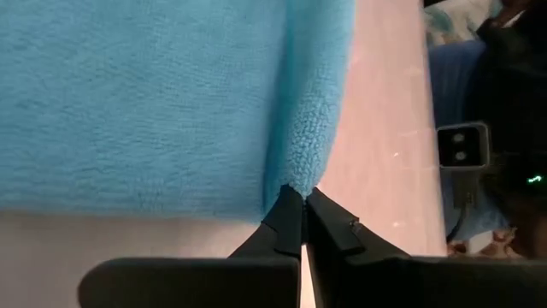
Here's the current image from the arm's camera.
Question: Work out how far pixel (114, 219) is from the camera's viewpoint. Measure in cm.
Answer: It's 8.2 cm away.

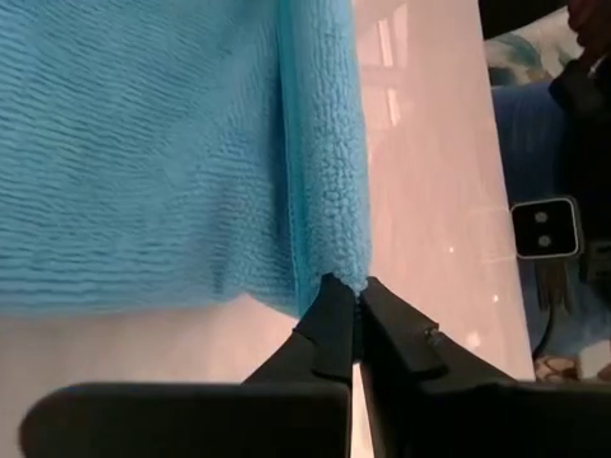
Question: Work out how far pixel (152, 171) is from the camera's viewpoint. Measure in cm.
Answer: It's 11.4 cm away.

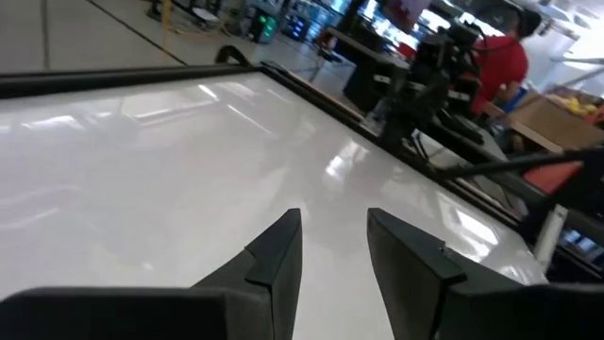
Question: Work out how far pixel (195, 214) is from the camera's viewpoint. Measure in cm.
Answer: It's 27.7 cm away.

